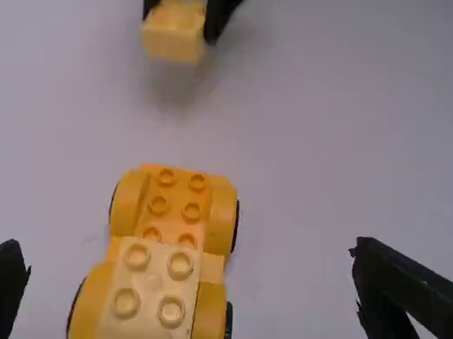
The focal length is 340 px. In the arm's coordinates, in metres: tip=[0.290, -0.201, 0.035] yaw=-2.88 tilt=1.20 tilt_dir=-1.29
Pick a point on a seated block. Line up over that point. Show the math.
Seated block: at (151, 291)
Where the gripper would land: (192, 297)
Offset right in the picture ≈ -0.014 m
Offset up in the picture ≈ 0.002 m
Picture right, in the arm's axes = (cos(yaw), sin(yaw)) = (cos(-2.88), sin(-2.88)) = (-0.966, -0.259)
Picture up, in the arm's axes = (-sin(yaw), cos(yaw)) = (0.259, -0.966)
Move = offset right × picture right + offset up × picture up = -0.014 × (-0.966, -0.259) + 0.002 × (0.259, -0.966) = (0.014, 0.002) m
Target = tip + move = (0.290, -0.201) + (0.014, 0.002) = (0.304, -0.199) m
Distance to move = √(0.014² + 0.002²) = 0.014 m
Already lined up (within 0.02 m)? 0.014 < 0.02, so yes
